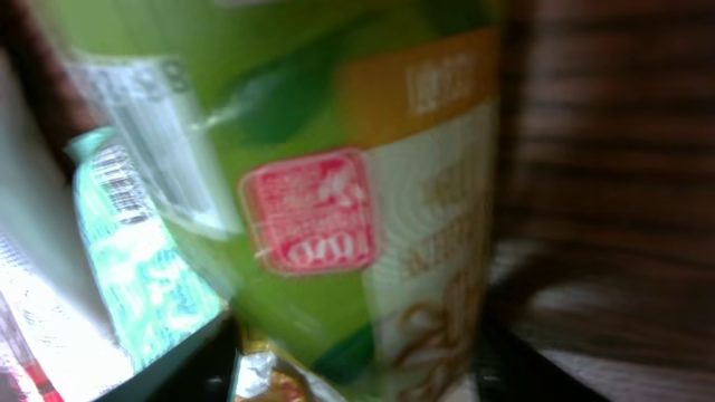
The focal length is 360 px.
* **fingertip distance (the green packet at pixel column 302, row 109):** 2.5 in
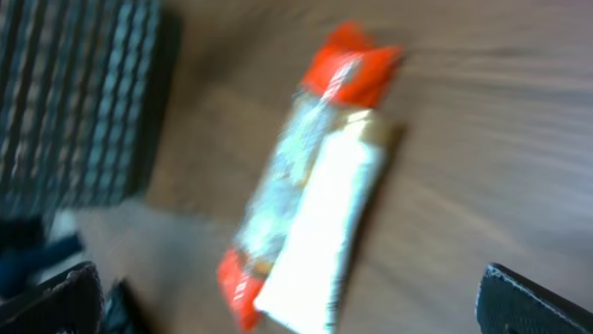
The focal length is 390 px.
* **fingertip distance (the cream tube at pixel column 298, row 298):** 10.6 in
